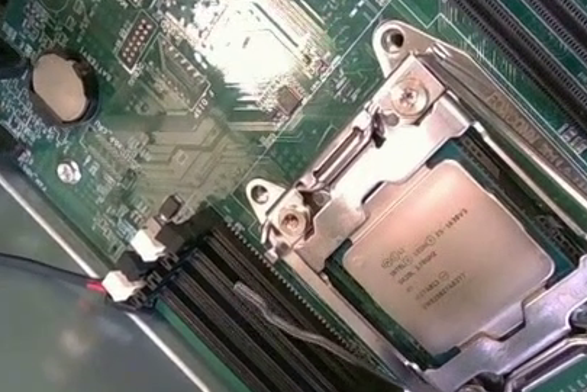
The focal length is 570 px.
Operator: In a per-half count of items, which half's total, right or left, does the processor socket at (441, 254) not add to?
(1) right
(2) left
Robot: 2
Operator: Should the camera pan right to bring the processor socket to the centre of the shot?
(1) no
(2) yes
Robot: 2
